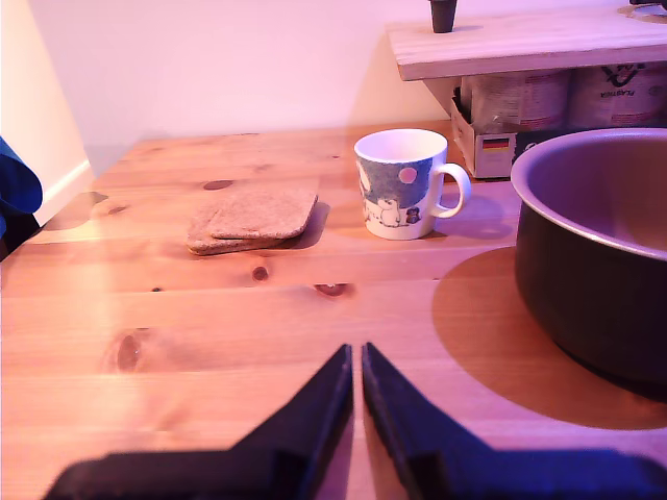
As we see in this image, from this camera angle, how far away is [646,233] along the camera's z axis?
37.7cm

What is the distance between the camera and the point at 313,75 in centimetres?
72.1

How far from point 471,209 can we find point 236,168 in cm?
32.1

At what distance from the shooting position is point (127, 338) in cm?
35.8

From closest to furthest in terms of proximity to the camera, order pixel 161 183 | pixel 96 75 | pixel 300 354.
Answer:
pixel 300 354, pixel 161 183, pixel 96 75

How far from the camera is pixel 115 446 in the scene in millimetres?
277

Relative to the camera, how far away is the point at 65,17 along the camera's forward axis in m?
0.690

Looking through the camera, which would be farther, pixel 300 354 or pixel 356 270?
pixel 356 270

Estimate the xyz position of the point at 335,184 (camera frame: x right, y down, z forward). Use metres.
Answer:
(-0.012, -0.088, 0.555)

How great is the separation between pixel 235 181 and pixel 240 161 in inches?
2.64

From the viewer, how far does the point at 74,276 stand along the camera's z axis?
0.438m

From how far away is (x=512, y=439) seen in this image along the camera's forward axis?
10.13 inches

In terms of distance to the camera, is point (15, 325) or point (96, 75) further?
point (96, 75)

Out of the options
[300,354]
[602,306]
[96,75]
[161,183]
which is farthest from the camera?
[96,75]

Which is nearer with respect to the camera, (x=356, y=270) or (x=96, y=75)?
(x=356, y=270)

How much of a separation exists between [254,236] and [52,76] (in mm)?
555

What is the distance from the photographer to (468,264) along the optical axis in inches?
15.59

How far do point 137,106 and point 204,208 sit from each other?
0.369 m

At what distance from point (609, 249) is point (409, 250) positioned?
206 millimetres

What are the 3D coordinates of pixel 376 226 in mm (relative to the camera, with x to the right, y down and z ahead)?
(30, -31, 442)

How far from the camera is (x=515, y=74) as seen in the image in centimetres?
48.3

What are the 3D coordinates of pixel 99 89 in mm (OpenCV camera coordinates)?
(-387, -270, 747)

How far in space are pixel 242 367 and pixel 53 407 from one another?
12.2cm
